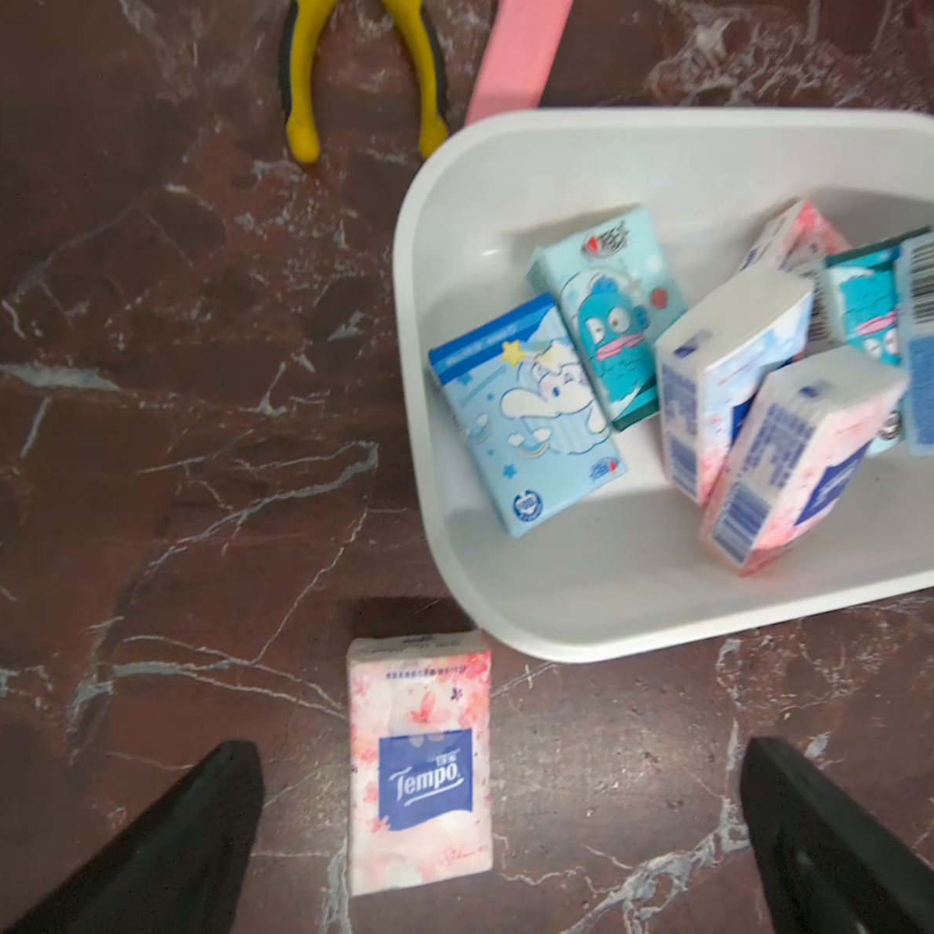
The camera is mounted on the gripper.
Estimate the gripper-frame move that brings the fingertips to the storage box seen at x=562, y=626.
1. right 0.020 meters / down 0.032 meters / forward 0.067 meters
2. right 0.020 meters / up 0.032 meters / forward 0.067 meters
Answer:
1
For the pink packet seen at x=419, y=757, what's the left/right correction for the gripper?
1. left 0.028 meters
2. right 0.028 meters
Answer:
1
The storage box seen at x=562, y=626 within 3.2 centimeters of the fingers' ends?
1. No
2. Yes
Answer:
1
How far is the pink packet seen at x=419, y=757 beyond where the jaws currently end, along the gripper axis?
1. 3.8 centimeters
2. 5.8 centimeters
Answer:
2
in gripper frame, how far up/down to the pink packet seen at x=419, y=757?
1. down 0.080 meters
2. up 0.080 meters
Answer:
1
